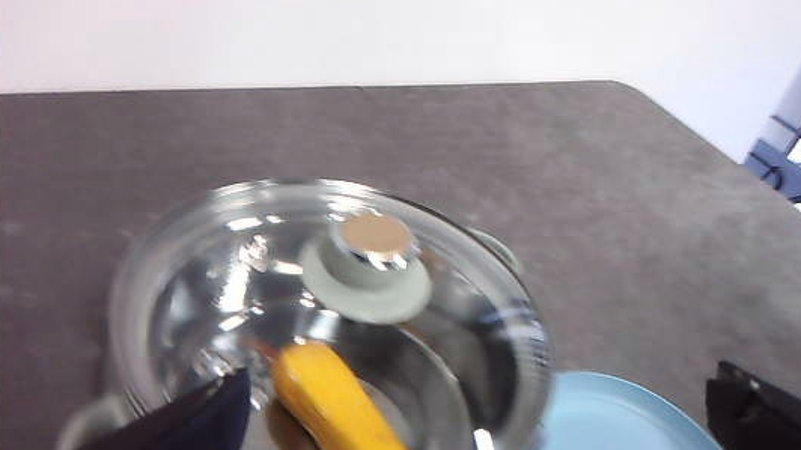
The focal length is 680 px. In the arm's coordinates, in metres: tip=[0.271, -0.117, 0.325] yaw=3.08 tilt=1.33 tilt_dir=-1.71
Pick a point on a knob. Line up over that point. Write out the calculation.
Knob: at (368, 267)
Spot straight below the gripper: below the image
Error right in the image ≈ -0.026 m
Error up in the image ≈ 0.184 m
Image right, in the arm's axes = (cos(yaw), sin(yaw)) = (cos(3.08), sin(3.08)) = (-0.998, 0.062)
Image up, in the arm's axes = (-sin(yaw), cos(yaw)) = (-0.062, -0.998)
Move = error right × image right + error up × image up = -0.026 × (-0.998, 0.062) + 0.184 × (-0.062, -0.998) = (0.015, -0.185) m
Goal = tip + move = (0.271, -0.117) + (0.015, -0.185) = (0.286, -0.302) m
Length of the move = √(0.015² + (-0.185)²) = 0.186 m
Lined up to begin with (within 0.02 m)? 0.186 ≥ 0.02, so no
